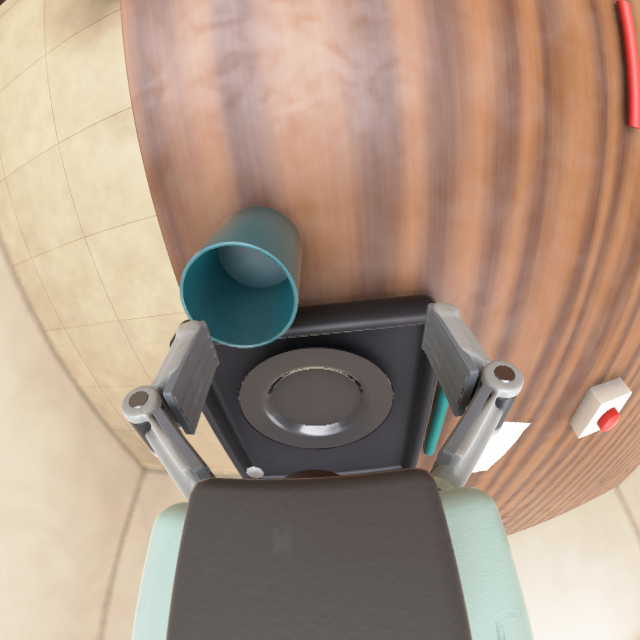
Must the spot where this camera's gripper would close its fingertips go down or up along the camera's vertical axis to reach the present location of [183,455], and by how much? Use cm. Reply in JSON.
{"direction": "down", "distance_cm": 3.1}

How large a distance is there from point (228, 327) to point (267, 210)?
88mm

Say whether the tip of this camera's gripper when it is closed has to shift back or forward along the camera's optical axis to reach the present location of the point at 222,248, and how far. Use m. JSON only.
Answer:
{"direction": "forward", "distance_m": 0.098}

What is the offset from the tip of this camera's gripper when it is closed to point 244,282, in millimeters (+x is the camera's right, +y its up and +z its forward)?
(-62, 37, 116)

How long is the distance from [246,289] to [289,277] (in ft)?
0.308

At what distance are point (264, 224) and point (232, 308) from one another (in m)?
0.068

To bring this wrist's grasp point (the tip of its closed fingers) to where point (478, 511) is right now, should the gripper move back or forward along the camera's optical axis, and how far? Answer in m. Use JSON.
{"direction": "back", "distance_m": 0.092}

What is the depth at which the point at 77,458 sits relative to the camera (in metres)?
1.292

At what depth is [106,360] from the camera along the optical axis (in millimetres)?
1308

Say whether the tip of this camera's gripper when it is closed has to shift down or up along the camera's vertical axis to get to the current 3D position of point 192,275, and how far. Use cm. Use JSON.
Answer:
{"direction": "up", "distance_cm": 3.4}

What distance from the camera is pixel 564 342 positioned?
303 mm

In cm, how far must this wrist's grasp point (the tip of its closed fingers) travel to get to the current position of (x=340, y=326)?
10.4

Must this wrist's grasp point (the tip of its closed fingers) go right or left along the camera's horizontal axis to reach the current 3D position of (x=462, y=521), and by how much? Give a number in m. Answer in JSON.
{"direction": "right", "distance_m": 0.026}

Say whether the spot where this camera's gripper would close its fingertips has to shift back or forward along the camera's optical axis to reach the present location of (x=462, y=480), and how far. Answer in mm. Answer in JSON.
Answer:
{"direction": "back", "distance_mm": 67}

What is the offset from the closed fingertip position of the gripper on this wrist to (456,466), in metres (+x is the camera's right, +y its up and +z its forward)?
(0.037, -0.033, -0.066)

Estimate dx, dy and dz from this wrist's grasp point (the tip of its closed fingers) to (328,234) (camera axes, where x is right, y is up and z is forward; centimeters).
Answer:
(0.7, 7.2, 9.7)

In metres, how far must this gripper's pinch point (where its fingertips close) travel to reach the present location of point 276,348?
0.155

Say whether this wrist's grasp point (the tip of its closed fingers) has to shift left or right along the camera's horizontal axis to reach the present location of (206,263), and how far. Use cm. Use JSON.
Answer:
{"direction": "left", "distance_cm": 8.0}

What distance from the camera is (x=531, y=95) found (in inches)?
6.34

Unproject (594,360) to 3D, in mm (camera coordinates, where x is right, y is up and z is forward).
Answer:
(399, -59, 326)
